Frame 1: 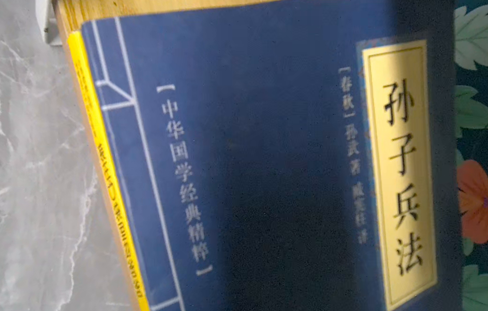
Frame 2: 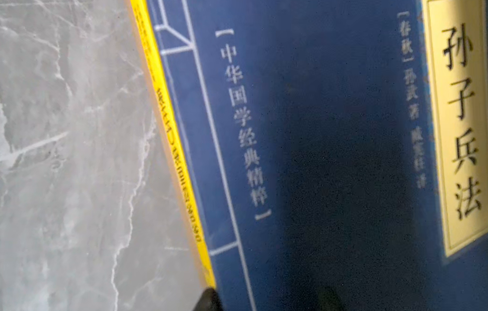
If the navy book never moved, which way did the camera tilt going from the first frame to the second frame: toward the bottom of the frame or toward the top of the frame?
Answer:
toward the bottom of the frame
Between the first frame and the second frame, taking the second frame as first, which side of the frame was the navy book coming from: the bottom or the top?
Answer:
the top
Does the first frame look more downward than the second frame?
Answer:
no
